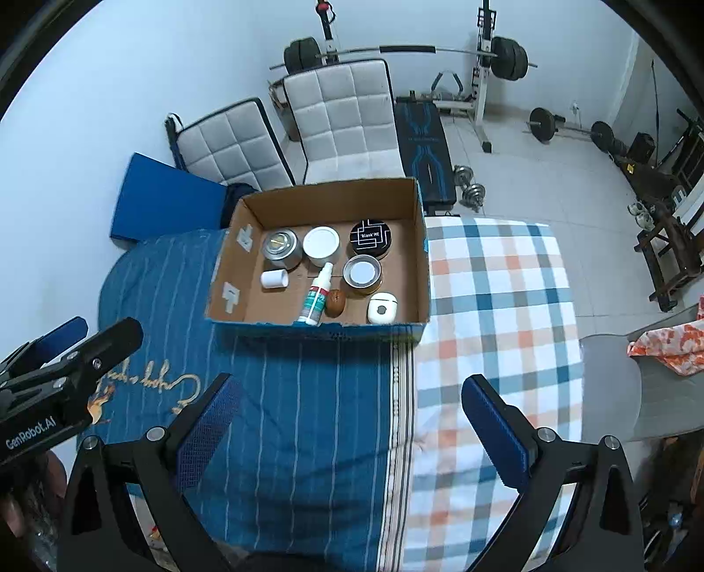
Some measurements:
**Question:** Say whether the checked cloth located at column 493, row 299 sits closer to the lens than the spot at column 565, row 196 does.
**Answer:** yes

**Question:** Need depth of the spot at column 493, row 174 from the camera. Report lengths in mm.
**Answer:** approx. 1396 millimetres

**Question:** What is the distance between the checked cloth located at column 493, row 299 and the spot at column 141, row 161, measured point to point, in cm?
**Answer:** approx. 104.2 centimetres

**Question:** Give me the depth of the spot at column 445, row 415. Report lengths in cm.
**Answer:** approx. 37.2 centimetres

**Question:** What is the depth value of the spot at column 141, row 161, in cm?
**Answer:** approx. 60.4 centimetres

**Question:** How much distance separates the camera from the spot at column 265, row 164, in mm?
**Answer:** approx. 920 millimetres

